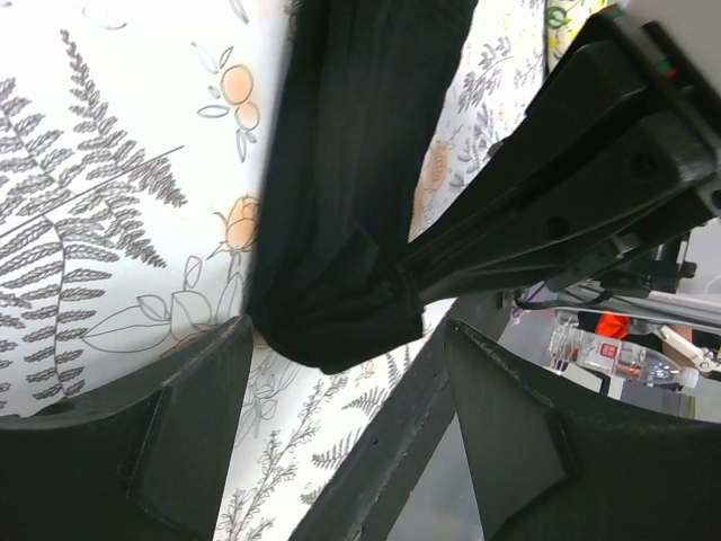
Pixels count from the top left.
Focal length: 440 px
Robot, how far forward along the tool axis is the black fabric at (334, 303) from your fingertips, in centimeters? 1.2
